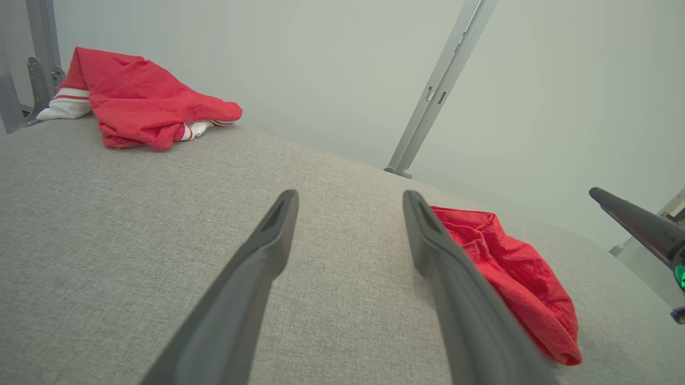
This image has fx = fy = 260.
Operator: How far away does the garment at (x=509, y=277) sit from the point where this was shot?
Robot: 24.3 centimeters
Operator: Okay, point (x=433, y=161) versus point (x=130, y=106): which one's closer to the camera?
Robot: point (x=130, y=106)
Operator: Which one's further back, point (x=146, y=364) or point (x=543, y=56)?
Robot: point (x=543, y=56)
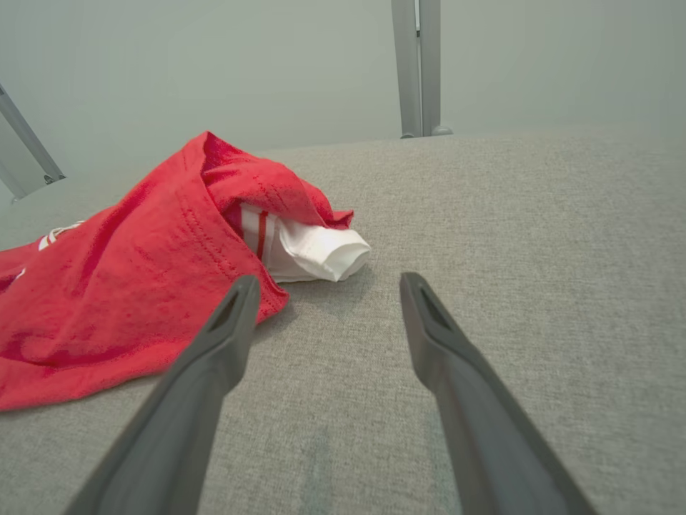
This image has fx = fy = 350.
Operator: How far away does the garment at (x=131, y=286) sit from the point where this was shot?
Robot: 18.1 centimeters
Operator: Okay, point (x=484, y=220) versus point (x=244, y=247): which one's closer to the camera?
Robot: point (x=244, y=247)
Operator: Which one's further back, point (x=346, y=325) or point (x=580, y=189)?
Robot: point (x=580, y=189)
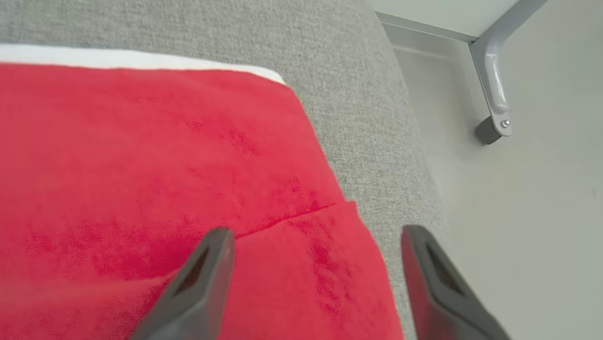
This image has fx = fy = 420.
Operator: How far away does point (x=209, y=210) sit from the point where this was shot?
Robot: 13.9 centimeters
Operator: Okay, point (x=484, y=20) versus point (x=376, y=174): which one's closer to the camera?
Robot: point (x=376, y=174)
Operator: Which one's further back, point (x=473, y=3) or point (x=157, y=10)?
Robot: point (x=473, y=3)
